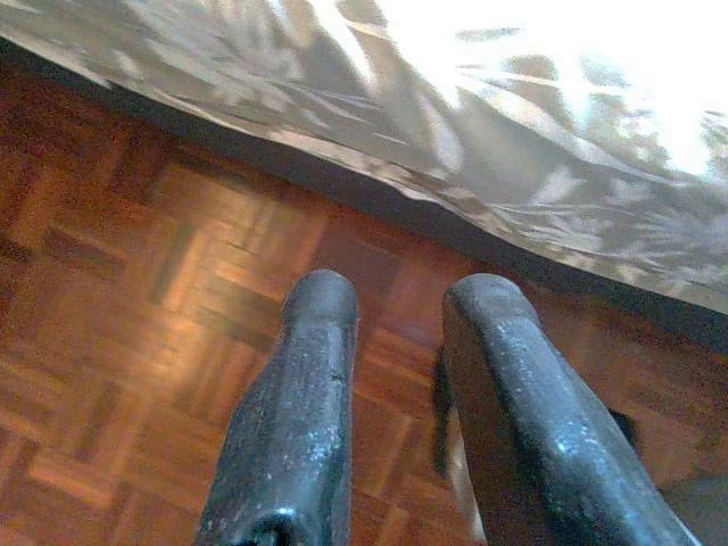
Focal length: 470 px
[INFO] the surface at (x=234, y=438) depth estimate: 6cm.
